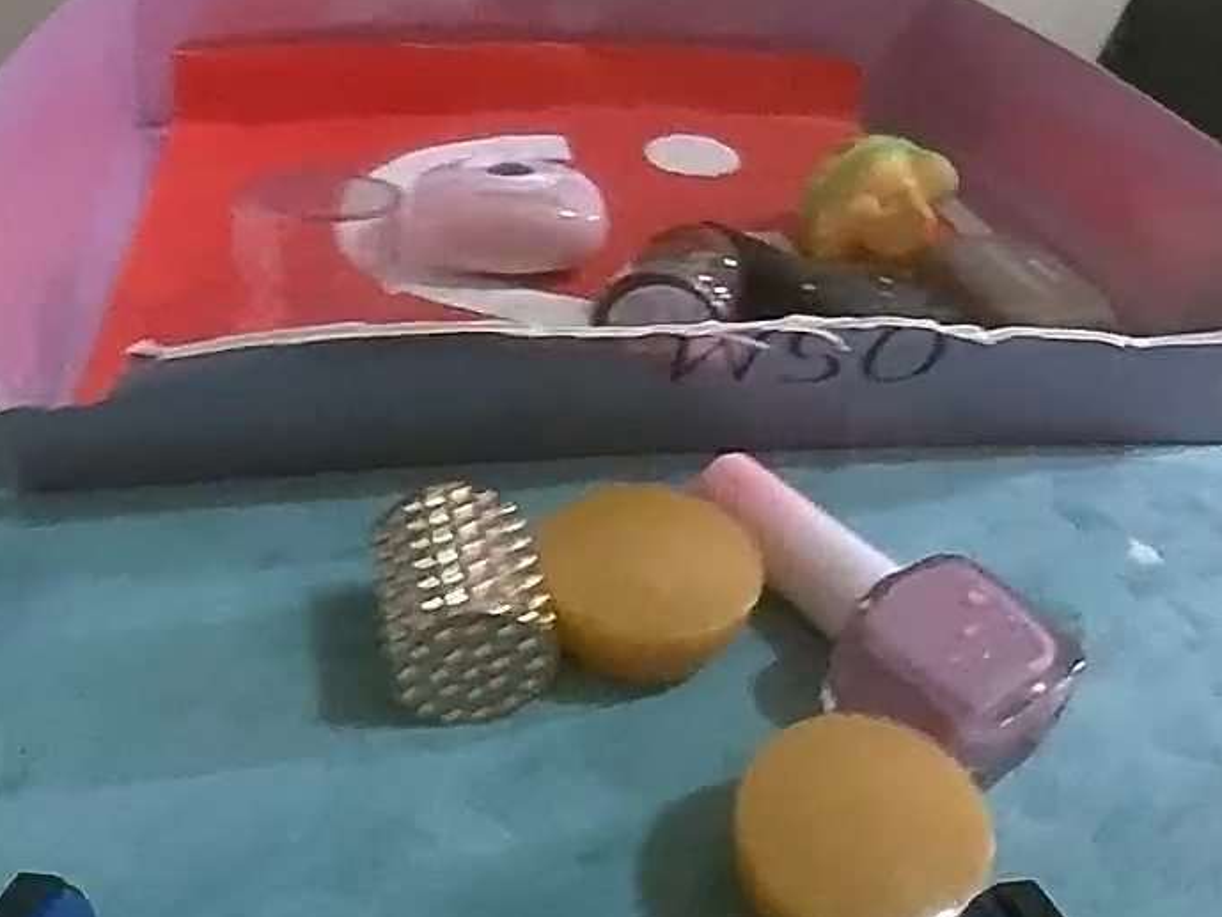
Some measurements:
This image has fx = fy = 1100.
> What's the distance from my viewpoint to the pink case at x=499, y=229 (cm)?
26.3
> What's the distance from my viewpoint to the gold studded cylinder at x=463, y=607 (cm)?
16.0
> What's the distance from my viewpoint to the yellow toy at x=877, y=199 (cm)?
27.2
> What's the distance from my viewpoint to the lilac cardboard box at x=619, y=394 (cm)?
20.2
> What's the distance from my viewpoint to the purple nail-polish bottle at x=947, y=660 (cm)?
16.3
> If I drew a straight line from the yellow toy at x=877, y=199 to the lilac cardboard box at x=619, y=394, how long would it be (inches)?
4.9
